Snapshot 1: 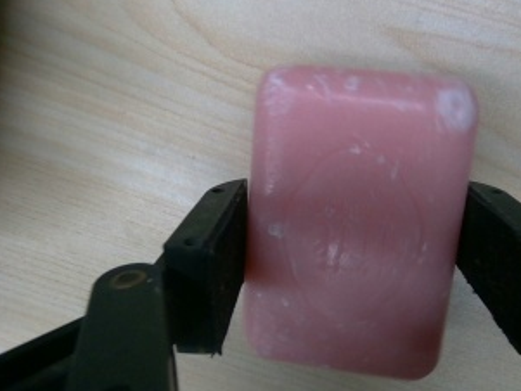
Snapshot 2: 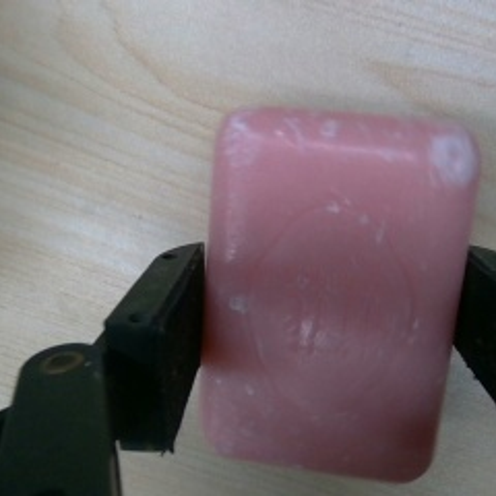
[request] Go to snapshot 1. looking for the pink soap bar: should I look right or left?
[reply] right
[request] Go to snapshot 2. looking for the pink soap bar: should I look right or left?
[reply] right
